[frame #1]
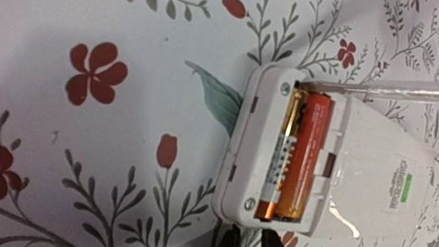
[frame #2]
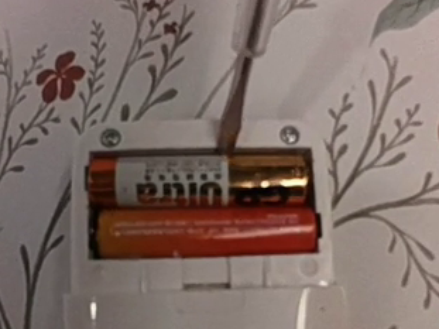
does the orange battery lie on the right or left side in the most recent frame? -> left
